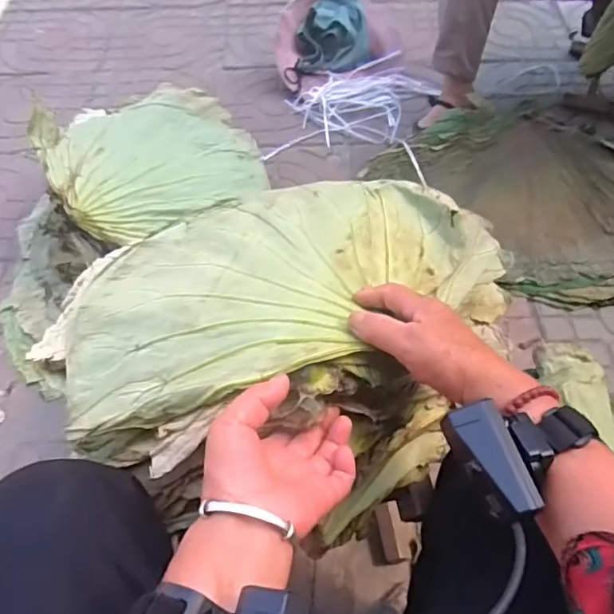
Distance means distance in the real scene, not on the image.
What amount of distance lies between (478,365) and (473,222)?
0.977 feet

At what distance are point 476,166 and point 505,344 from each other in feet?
1.91

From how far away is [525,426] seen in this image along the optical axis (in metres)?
0.33

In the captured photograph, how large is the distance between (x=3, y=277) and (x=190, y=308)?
2.498 ft

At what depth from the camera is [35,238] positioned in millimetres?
1091

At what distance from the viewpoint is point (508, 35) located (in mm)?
1406

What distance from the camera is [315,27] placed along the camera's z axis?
1.39 meters

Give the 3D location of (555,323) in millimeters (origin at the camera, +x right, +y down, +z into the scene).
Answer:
(433, 28, 964)

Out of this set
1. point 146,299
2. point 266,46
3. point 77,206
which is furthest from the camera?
point 266,46

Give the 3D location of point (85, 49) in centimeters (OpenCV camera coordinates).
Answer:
(-64.6, -75.3, 161.7)

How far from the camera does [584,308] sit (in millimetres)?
962

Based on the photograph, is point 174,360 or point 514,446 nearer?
point 514,446

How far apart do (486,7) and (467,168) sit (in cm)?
31.8

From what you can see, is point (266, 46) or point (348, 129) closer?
point (348, 129)

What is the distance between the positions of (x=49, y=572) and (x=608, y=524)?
1.084ft

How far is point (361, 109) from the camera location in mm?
1330

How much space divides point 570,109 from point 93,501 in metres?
1.20

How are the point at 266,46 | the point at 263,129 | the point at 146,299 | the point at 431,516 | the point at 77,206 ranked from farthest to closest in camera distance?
the point at 266,46 → the point at 263,129 → the point at 77,206 → the point at 146,299 → the point at 431,516

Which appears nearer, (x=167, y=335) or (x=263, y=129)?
(x=167, y=335)

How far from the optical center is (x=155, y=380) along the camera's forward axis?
0.47 m

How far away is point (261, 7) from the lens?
1665 millimetres

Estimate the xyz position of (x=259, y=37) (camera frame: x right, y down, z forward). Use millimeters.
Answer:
(-136, -774, 1588)

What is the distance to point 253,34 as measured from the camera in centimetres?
159.5
